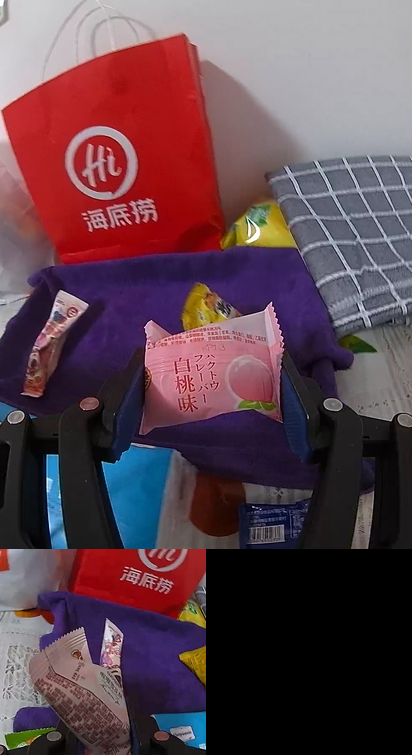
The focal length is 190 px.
Pixel (133, 720) has a depth from the camera of three inches.
The vector from the purple towel at (156, 653) to the silvery snack packet at (85, 694) has a length of ten inches.
The image puts the slim pink packet at (111, 646) at a depth of ten inches.
Depth-wise, of the purple towel at (156, 653) and the silvery snack packet at (85, 694), the nearer is the silvery snack packet.
Between pixel (30, 574) and pixel (30, 727), the one closer to the camera is pixel (30, 727).
Measured point to point, the yellow packet at (202, 665) and the slim pink packet at (111, 646) are six inches apart.
The depth of the yellow packet at (202, 665) is eleven inches.
